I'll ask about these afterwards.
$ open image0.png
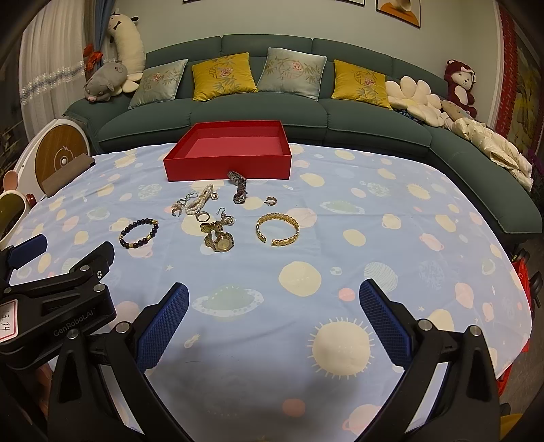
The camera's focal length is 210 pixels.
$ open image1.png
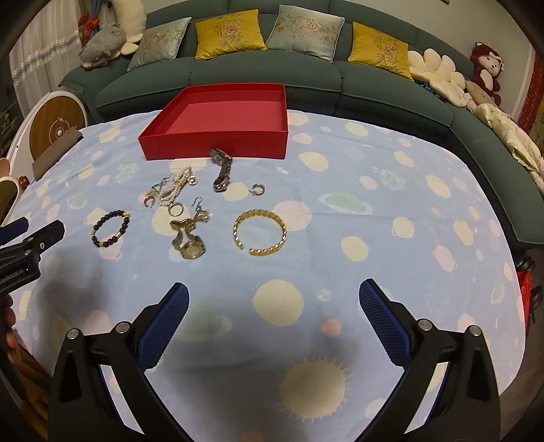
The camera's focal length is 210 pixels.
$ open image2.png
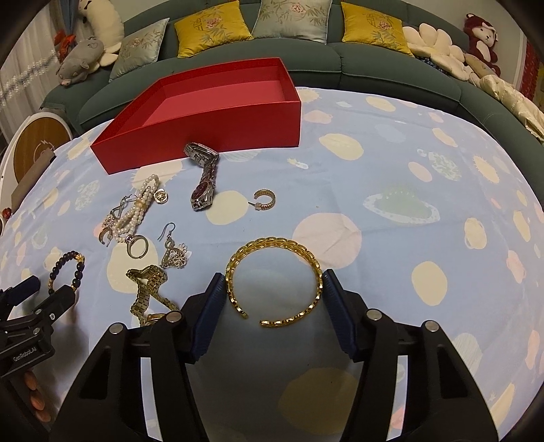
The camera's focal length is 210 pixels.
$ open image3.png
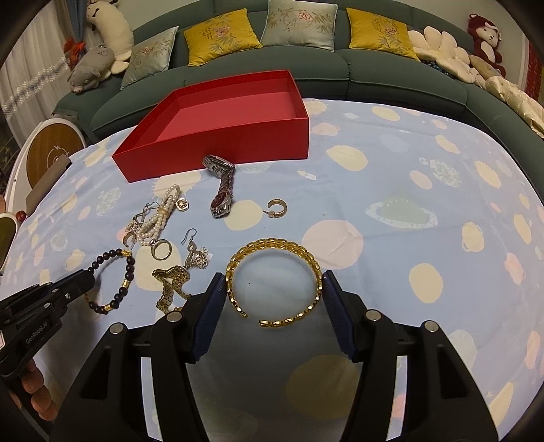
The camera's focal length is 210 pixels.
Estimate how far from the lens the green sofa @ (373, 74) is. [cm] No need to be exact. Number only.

63

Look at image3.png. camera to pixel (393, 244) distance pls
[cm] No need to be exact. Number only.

15

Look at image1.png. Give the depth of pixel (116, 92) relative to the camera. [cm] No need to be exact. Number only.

77

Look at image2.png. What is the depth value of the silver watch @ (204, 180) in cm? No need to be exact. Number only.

17

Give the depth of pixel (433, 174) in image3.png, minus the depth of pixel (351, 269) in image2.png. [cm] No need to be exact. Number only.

7

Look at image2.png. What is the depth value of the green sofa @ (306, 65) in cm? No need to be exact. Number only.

64

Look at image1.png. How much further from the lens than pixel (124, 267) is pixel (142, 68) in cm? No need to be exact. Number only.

65

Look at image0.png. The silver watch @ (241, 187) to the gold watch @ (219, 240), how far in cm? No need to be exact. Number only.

12

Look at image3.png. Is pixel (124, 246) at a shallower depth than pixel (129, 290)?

No.

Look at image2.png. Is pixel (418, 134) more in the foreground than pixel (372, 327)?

No.

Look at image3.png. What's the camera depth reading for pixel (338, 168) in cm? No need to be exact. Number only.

21

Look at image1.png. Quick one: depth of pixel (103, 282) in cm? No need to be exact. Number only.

18

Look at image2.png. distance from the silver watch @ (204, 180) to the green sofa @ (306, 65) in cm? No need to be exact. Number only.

76

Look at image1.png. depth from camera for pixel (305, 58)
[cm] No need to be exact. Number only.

82

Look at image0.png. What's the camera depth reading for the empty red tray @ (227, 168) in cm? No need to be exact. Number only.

36

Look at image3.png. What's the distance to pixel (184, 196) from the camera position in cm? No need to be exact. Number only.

20

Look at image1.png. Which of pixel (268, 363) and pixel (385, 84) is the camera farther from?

pixel (385, 84)

